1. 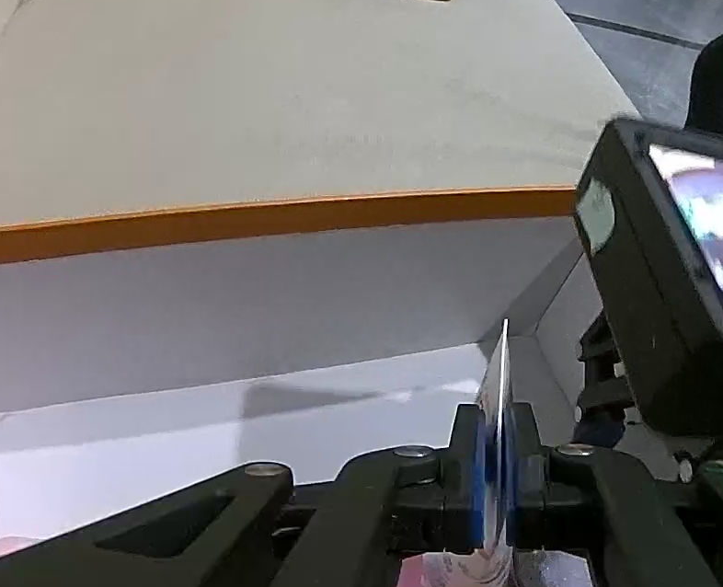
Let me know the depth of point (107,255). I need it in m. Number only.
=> 0.227
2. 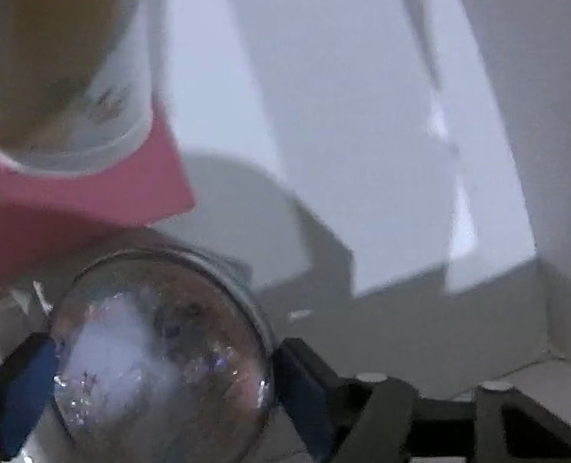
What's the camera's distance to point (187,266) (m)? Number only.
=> 0.123
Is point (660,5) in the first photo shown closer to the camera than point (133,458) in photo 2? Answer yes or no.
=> No
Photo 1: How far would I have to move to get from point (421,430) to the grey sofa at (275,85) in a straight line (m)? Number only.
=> 0.301
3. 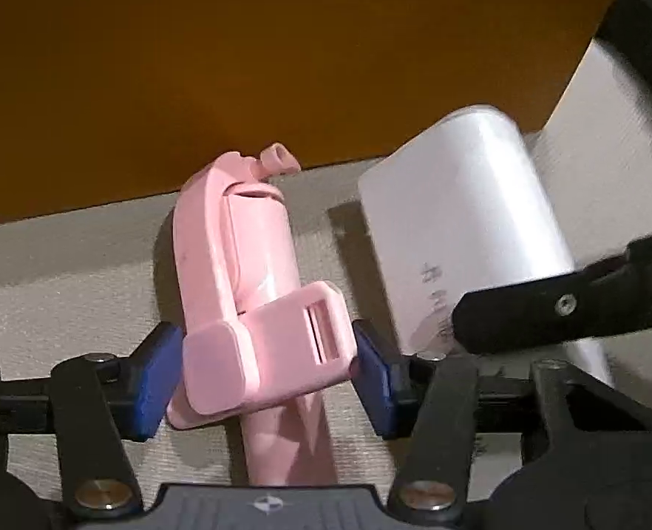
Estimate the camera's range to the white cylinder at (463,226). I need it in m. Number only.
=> 0.166
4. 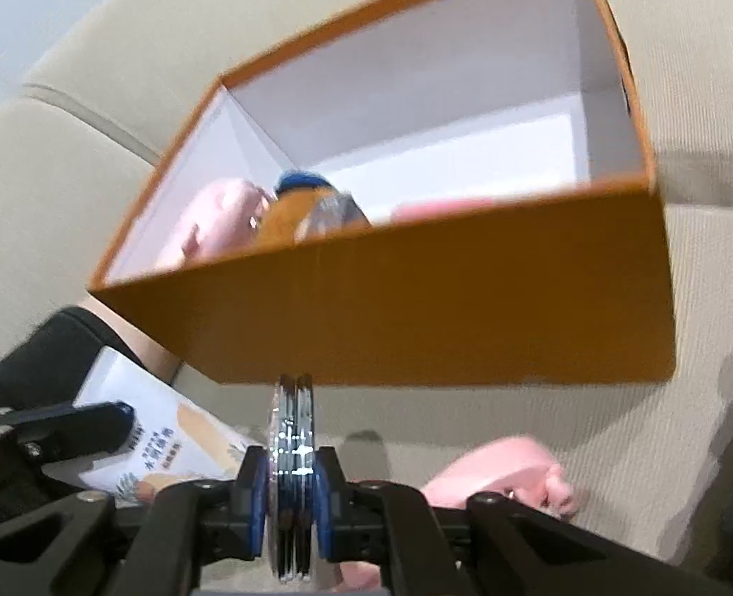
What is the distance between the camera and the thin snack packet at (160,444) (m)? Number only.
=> 0.185
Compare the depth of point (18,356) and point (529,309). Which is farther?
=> point (18,356)
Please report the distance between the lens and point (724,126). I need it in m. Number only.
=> 0.242
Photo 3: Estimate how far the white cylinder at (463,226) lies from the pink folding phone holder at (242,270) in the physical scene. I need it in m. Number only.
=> 0.069
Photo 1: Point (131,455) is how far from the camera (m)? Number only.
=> 0.282
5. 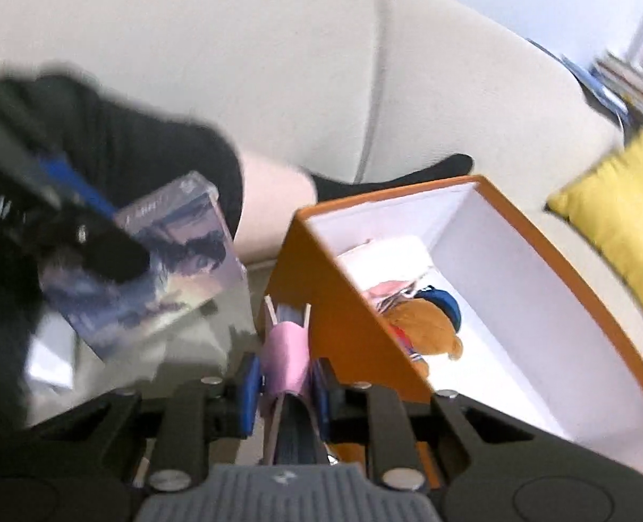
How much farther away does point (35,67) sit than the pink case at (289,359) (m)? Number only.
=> 0.118
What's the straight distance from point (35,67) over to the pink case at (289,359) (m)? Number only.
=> 0.345
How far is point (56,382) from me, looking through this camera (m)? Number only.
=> 0.223
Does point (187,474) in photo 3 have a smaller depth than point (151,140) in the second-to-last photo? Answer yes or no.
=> Yes
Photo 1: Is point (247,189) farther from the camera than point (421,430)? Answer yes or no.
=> Yes
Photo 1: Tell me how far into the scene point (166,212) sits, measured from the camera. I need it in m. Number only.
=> 0.221
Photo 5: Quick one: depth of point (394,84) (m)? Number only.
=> 0.457
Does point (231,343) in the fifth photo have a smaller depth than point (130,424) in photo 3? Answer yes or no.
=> No
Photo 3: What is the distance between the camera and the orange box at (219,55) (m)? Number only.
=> 0.158
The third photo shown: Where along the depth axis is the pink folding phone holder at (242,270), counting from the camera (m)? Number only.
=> 0.166
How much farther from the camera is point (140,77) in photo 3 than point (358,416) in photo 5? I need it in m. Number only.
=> 0.060
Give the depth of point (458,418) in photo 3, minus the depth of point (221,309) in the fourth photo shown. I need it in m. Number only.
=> -0.174
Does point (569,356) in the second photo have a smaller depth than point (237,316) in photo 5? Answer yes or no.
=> Yes
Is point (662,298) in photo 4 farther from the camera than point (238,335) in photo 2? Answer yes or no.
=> Yes
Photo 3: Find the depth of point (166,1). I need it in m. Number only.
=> 0.133
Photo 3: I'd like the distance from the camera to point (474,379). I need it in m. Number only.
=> 0.097
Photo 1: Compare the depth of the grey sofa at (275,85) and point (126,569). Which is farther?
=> grey sofa at (275,85)
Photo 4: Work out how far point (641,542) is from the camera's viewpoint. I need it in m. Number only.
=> 0.167
